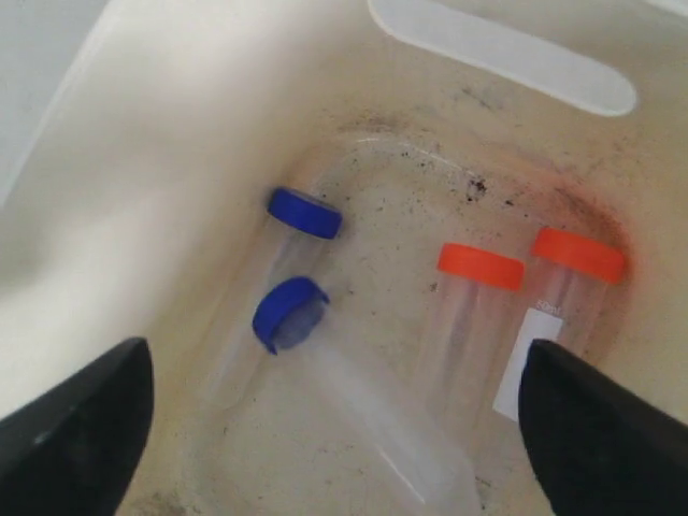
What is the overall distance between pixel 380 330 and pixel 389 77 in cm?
11.5

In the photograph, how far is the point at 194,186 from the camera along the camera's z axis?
7.71 inches

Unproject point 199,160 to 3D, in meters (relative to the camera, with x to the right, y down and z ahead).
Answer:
(-0.051, -0.027, 0.191)

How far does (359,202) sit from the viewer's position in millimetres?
257

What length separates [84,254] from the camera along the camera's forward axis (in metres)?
0.168

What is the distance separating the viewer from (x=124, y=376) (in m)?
0.095

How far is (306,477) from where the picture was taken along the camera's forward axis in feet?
0.819

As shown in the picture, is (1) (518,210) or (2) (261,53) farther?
(1) (518,210)

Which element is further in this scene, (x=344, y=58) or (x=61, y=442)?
(x=344, y=58)

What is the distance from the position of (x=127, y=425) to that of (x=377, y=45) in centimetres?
13.4

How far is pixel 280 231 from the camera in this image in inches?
10.17

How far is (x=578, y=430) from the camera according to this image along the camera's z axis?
0.087 m

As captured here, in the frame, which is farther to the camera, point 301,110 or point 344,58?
point 301,110

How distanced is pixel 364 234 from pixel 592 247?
99 millimetres

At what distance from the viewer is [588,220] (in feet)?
0.721

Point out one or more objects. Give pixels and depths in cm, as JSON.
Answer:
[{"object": "white label", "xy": [517, 366], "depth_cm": 10.9}]

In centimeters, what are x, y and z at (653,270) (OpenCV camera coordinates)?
(10.7, 1.2, 18.5)

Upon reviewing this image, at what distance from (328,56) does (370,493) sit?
0.188 metres
